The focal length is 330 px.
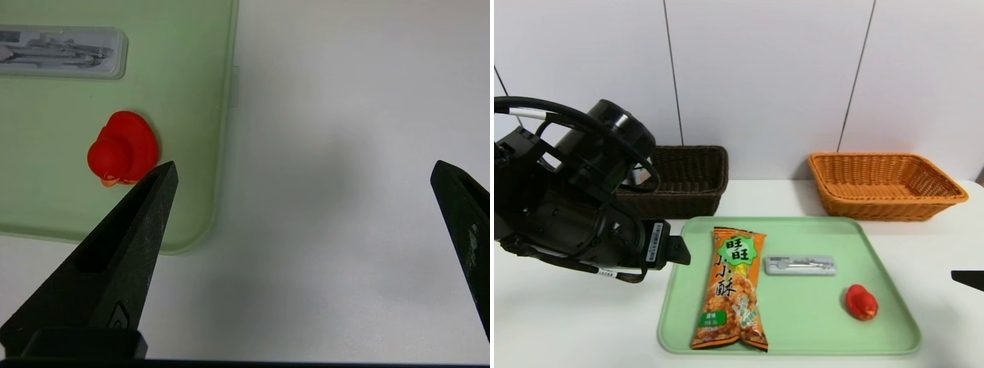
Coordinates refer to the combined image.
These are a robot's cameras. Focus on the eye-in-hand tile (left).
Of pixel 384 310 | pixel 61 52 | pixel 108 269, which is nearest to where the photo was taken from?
pixel 108 269

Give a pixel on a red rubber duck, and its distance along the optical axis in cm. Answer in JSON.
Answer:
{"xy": [123, 148], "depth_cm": 22.2}

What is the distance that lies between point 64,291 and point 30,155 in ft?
0.81

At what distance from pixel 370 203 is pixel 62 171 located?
0.762ft

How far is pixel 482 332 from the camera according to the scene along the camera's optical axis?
7.71 inches

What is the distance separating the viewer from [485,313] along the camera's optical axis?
79 millimetres

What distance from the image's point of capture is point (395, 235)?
0.21 m

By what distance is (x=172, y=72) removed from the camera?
25.3cm

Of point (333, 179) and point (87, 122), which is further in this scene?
point (87, 122)

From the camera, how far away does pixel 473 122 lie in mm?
206

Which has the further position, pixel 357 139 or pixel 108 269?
pixel 357 139

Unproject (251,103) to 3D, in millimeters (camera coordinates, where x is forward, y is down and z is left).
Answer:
(240, -58, -5)

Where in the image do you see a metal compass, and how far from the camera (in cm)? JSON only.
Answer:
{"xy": [44, 51], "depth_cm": 26.7}

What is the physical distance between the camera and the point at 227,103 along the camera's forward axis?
0.24 metres

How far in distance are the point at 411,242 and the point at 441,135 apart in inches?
2.96

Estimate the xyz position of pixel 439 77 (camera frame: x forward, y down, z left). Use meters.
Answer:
(0.213, -0.072, -0.132)

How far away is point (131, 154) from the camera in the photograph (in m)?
0.23

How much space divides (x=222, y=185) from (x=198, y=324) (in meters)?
0.10

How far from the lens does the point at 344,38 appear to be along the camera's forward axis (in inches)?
9.02
